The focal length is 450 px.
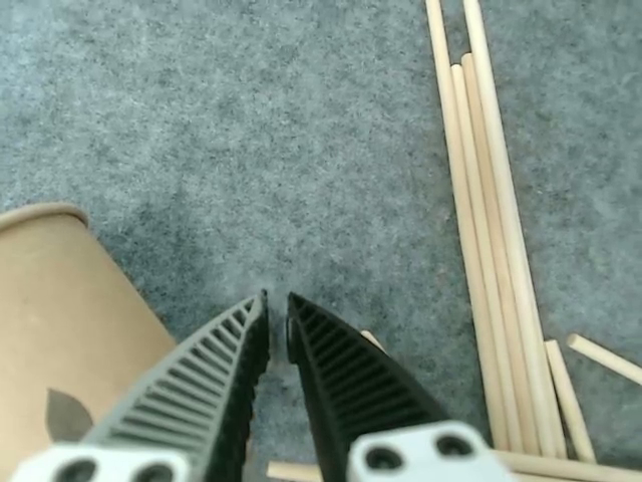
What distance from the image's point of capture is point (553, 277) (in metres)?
0.177

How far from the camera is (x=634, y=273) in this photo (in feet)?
0.591

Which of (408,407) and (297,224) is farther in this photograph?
(297,224)

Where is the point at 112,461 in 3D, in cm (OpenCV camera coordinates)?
(-3.2, 3.4, 7.1)

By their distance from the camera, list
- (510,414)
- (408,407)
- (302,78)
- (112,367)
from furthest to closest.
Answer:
(302,78) > (510,414) > (112,367) > (408,407)

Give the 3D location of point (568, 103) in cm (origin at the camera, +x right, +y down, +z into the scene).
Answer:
(10.4, -5.7, 19.0)

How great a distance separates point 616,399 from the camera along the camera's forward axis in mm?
171

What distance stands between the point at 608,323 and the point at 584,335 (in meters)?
0.011

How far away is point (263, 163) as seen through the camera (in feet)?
0.580

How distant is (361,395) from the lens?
0.091 m

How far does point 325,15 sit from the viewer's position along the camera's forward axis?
18.9 cm

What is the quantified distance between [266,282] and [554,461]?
0.118m

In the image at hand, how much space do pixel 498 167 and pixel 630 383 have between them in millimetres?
97

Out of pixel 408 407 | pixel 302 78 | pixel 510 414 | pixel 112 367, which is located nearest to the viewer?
pixel 408 407

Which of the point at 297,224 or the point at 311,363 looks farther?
the point at 297,224

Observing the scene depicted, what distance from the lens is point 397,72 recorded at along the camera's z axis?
0.187 m

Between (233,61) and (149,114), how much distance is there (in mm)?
39

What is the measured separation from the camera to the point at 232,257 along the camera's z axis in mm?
170

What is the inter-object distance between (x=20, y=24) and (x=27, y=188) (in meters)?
0.069

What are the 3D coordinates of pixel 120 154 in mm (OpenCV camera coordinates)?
(-76, -33, 174)

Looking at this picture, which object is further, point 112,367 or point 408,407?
point 112,367

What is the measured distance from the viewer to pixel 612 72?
194 mm

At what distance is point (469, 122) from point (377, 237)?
0.060 m
